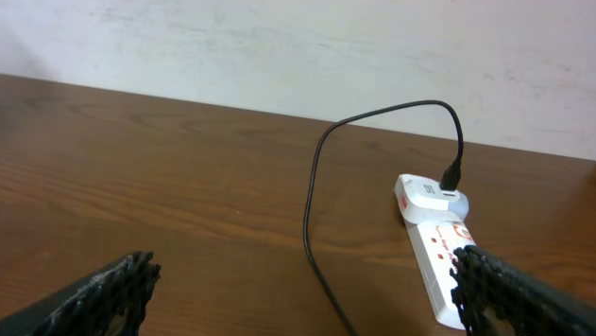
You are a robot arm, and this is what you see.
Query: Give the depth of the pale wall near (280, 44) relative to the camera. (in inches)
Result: 21.6 in
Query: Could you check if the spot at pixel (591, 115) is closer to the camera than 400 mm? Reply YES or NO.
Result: NO
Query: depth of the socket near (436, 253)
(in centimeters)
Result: 30.3 cm
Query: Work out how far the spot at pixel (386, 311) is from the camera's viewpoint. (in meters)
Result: 0.269 m
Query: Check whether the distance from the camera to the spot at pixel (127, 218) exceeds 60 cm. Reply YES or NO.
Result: NO
